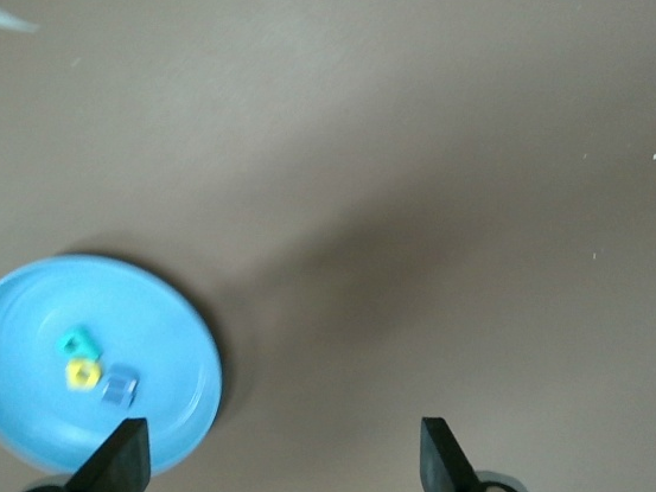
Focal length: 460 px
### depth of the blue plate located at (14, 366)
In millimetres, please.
360 millimetres

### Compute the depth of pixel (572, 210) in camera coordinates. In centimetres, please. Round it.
36 centimetres

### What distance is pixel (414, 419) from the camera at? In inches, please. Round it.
16 inches

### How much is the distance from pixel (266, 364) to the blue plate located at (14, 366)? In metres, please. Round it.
0.20 metres

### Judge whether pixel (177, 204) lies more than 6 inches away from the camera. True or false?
true

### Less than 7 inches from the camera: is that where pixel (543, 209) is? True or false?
false

